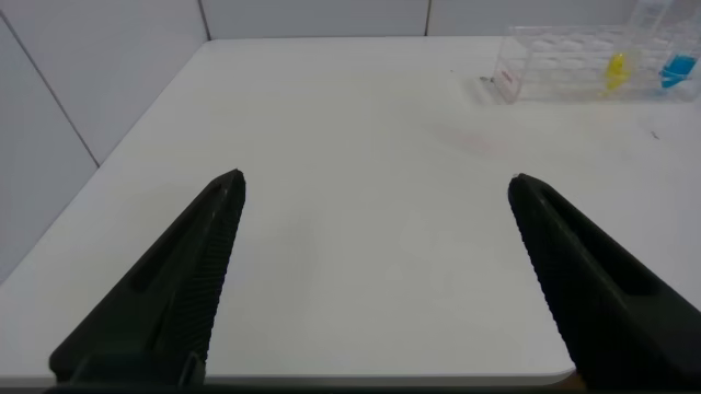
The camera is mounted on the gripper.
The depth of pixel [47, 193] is 0.306 m.
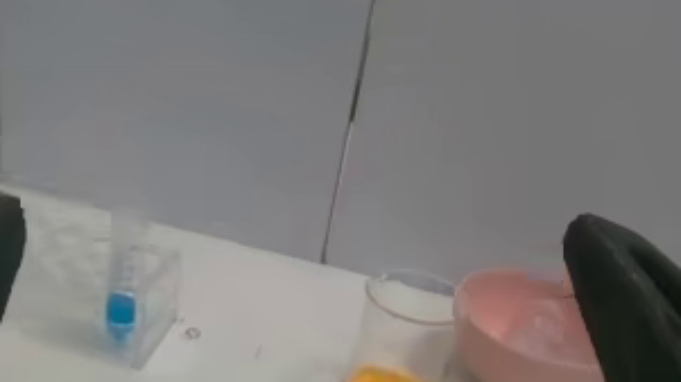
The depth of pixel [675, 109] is 0.693 m.
